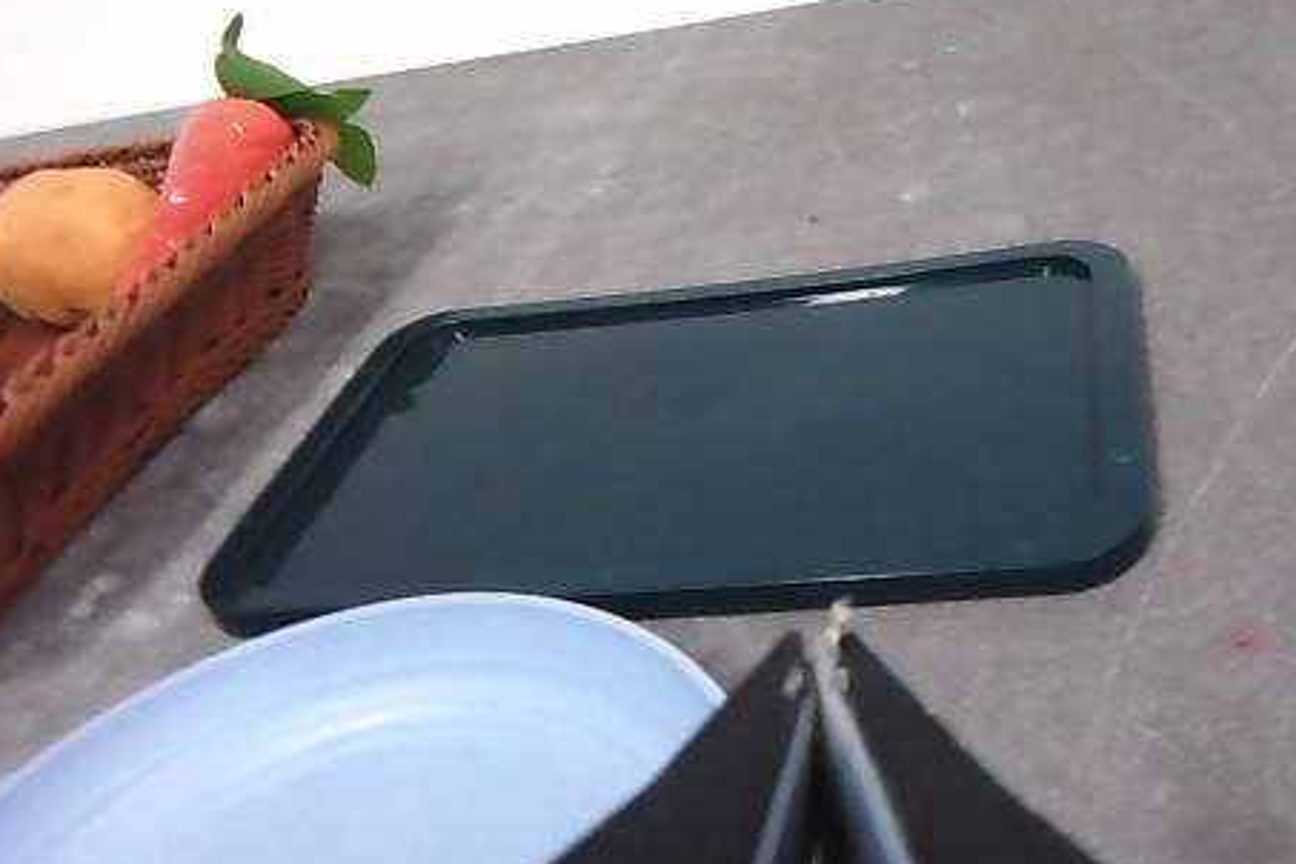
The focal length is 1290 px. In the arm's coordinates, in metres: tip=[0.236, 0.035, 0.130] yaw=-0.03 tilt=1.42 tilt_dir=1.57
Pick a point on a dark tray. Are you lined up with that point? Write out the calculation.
Dark tray: pixel (710, 439)
Where the gripper would land if it went straight down: below the picture
Error right in the picture ≈ -0.052 m
Error up in the picture ≈ 0.237 m
Picture right, in the arm's axes = (cos(yaw), sin(yaw)) = (cos(-0.03), sin(-0.03)) = (1.000, -0.030)
Picture up, in the arm's axes = (-sin(yaw), cos(yaw)) = (0.030, 1.000)
Move = error right × picture right + error up × picture up = -0.052 × (1.000, -0.030) + 0.237 × (0.030, 1.000) = (-0.045, 0.239) m
New position = tip + move = (0.236, 0.035) + (-0.045, 0.239) = (0.191, 0.274) m
Distance to move = √((-0.045)² + 0.239²) = 0.243 m
Lined up (within 0.02 m)? 0.243 ≥ 0.02, so no
